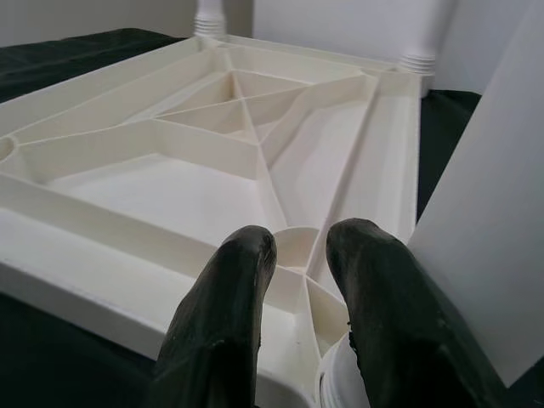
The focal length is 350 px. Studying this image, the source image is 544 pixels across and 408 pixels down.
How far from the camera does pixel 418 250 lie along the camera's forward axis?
7.8 cm

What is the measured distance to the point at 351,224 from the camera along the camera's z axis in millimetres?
93

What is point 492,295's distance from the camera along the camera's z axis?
64 millimetres

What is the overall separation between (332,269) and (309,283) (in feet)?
0.114

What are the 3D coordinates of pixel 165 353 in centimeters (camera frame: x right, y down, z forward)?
(-1.9, 2.8, 6.2)

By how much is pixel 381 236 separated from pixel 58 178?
19.6 centimetres

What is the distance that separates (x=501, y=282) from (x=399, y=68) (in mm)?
444

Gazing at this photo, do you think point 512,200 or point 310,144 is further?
point 310,144

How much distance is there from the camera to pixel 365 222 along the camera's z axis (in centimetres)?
9.4

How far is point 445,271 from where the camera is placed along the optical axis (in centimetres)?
7.0

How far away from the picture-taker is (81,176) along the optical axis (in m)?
0.214

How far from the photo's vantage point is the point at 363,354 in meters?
0.067

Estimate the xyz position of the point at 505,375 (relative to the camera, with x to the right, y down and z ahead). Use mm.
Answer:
(43, 32, 63)

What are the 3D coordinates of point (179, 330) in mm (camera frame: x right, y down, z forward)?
(-17, 24, 64)

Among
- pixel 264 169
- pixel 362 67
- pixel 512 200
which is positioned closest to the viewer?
pixel 512 200

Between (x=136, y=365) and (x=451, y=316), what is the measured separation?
11.1cm

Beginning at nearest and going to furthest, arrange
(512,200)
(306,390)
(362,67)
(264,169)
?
1. (512,200)
2. (306,390)
3. (264,169)
4. (362,67)

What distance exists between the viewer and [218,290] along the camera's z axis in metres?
0.067

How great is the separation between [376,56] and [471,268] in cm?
44.5

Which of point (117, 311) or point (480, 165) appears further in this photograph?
point (117, 311)

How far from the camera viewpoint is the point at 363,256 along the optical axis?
76mm

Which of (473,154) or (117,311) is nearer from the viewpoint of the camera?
(473,154)

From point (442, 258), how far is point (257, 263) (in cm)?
3.8
